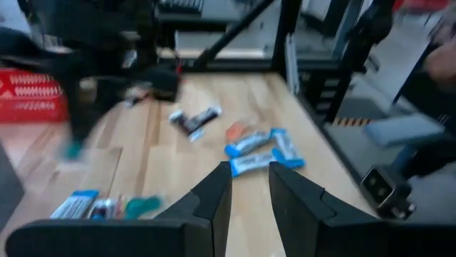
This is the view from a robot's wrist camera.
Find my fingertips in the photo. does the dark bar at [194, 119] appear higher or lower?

higher

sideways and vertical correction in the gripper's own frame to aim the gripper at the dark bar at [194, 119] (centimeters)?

8.0 cm to the left, 7.6 cm down

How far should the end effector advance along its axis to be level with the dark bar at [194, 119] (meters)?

0.328 m

